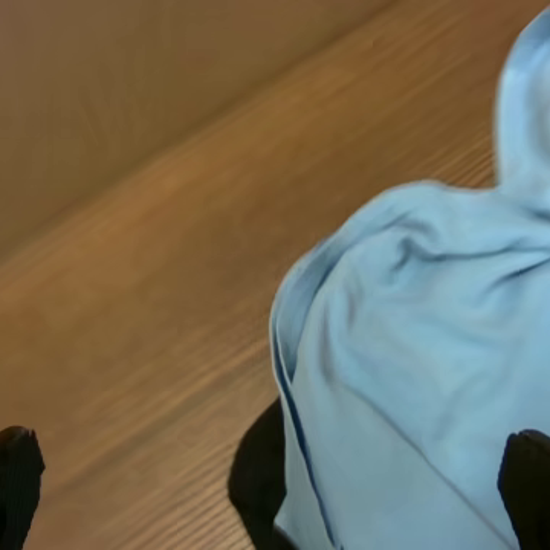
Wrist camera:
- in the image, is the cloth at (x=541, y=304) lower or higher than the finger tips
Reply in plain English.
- The cloth at (x=541, y=304) is higher in the image.
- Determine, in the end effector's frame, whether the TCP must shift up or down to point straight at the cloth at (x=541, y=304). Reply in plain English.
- Move the gripper down.
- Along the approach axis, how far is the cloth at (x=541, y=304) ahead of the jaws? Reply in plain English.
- About 12.2 centimetres.
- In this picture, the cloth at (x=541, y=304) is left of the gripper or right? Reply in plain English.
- Right!
